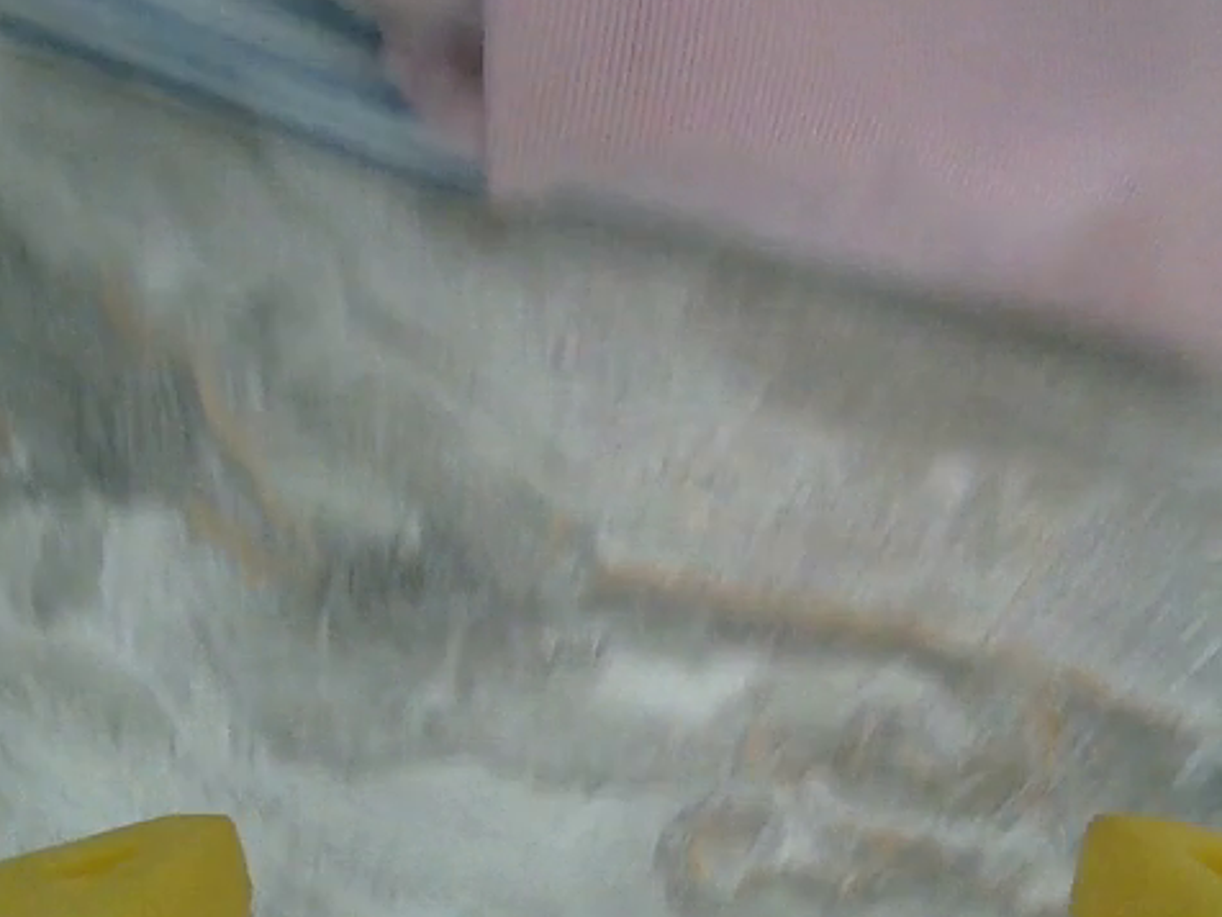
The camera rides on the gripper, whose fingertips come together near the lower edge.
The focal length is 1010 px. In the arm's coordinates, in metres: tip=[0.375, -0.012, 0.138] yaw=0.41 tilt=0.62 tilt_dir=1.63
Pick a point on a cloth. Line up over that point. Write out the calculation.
Cloth: at (1097, 101)
Where the gripper would land: (519, 738)
Error right in the picture ≈ 0.107 m
Error up in the picture ≈ 0.126 m
Picture right, in the arm's axes = (cos(yaw), sin(yaw)) = (cos(0.41), sin(0.41)) = (0.917, 0.399)
Picture up, in the arm's axes = (-sin(yaw), cos(yaw)) = (-0.399, 0.917)
Move = error right × picture right + error up × picture up = 0.107 × (0.917, 0.399) + 0.126 × (-0.399, 0.917) = (0.048, 0.158) m
Goal = tip + move = (0.375, -0.012) + (0.048, 0.158) = (0.423, 0.146) m
Distance to move = √(0.048² + 0.158²) = 0.165 m
Lined up to begin with (within 0.02 m)? 0.165 ≥ 0.02, so no
